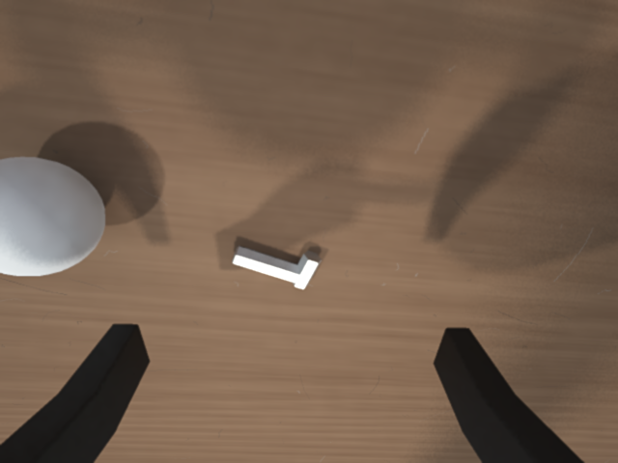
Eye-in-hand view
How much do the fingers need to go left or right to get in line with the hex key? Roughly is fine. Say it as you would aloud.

Left by seven millimetres.

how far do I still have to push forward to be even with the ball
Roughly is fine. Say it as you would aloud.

Six millimetres.

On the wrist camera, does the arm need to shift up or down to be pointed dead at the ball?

Up.

